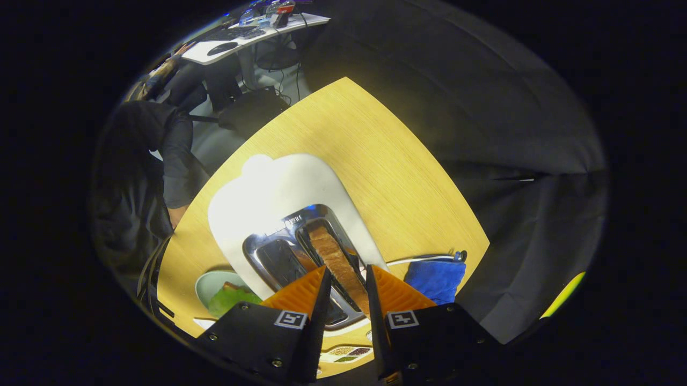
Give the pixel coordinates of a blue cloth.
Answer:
[436, 279]

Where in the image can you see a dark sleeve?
[174, 155]

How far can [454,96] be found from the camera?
376 millimetres

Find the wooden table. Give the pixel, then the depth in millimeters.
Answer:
[386, 171], 374 millimeters

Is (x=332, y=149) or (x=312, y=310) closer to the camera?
(x=312, y=310)

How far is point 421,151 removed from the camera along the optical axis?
0.403 metres

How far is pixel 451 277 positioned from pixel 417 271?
9.3 centimetres

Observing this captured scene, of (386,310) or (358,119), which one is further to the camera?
(358,119)

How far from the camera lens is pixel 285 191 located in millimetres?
129

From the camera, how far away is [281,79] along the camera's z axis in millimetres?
954

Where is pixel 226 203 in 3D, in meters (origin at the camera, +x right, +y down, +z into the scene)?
(-0.096, 0.004, 0.116)

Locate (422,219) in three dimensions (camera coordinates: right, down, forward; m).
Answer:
(0.183, 0.054, 0.408)

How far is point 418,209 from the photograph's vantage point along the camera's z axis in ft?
1.324

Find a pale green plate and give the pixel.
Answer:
[206,284]

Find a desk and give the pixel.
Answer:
(252,37)

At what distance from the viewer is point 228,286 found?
24.4cm

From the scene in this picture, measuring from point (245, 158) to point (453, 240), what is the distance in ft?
1.910

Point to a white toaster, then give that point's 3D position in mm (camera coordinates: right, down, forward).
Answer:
[268, 198], at (-61, -1, 125)

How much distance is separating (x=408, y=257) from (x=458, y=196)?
0.839 feet

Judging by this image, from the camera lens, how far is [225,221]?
0.116 meters

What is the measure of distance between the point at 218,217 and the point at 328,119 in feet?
1.015

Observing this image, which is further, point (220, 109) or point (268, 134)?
point (220, 109)

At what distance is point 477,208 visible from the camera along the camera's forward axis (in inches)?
22.15
